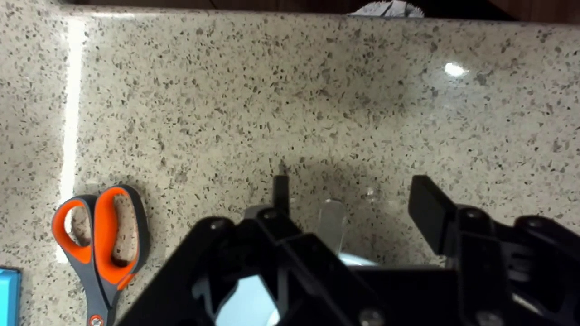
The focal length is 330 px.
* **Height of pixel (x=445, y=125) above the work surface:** 0.0 in
